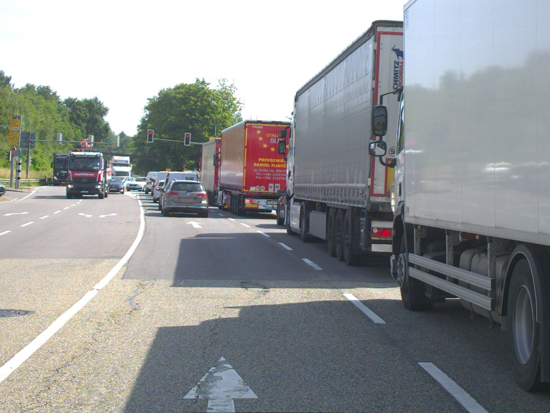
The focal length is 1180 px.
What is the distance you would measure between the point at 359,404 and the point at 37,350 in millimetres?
3571

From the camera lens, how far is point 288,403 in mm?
8237

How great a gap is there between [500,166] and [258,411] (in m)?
3.00

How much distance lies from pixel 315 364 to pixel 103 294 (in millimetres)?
6161

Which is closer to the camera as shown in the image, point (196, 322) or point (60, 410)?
point (60, 410)

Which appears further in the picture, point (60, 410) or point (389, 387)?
point (389, 387)

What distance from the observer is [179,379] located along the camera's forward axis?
359 inches

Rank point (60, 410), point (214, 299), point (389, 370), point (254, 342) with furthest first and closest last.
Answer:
1. point (214, 299)
2. point (254, 342)
3. point (389, 370)
4. point (60, 410)

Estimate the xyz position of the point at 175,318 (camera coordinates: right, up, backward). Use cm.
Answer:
(-111, -123, -1309)

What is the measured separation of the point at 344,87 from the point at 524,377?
15.3 m

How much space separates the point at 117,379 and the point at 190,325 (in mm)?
3453

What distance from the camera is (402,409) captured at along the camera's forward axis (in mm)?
8097

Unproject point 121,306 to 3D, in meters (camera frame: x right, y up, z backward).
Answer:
(-1.85, -1.20, -14.21)

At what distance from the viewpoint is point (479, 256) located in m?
11.1

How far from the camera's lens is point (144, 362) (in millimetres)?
9899

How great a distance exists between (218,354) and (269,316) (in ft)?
9.62

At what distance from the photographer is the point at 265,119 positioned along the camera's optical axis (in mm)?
47999

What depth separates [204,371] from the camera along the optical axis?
9.58m

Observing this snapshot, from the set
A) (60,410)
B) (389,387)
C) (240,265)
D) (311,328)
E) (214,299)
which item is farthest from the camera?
(240,265)

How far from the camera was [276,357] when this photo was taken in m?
10.4

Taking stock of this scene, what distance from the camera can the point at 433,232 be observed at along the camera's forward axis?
1338 cm

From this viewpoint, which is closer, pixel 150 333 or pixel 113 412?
pixel 113 412

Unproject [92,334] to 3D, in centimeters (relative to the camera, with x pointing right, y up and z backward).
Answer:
(-180, -126, -1164)
